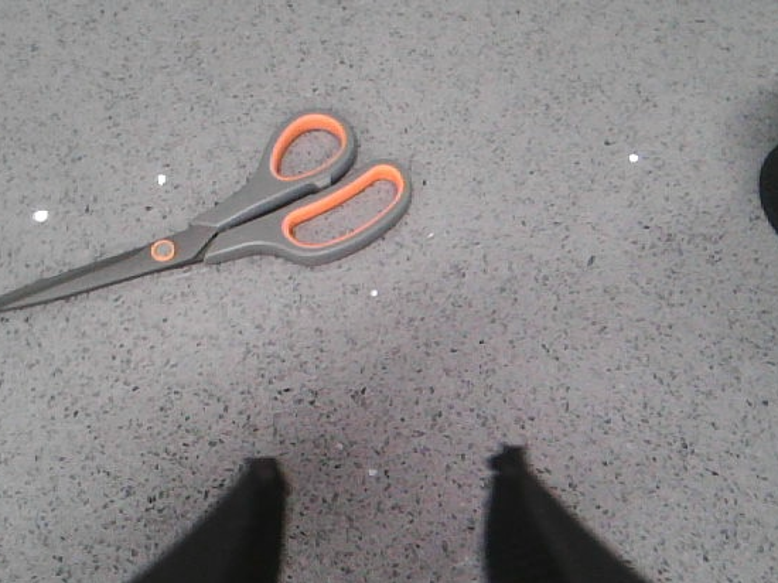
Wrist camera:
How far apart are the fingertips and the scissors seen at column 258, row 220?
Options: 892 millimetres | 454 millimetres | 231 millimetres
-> 231 millimetres
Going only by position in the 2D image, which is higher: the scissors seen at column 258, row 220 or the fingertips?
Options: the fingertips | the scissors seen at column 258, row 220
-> the scissors seen at column 258, row 220
